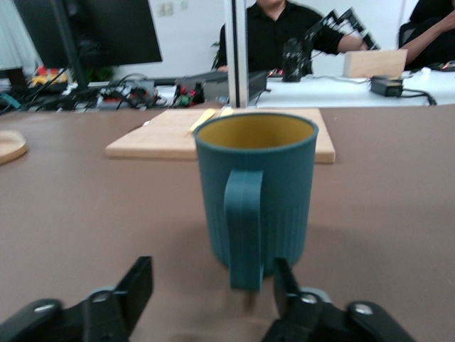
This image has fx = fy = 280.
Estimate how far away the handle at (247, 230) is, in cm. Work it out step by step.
Physical span ≈ 1.7 cm
Edges: (228, 230), (260, 230)
Span in the image = 260 - 228 = 32 px
Depth = focal length · physical span / span in the image = 280 · 1.7 / 32 = 14.9 cm
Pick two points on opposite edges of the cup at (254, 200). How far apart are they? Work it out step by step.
Physical span ≈ 7.0 cm
Edges: (204, 208), (310, 193)
Span in the image = √((310 - 204)² + (208 - 193)²) = 107 px
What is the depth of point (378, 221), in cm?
23.9
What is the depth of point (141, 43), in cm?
89.5
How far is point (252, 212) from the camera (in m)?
0.140
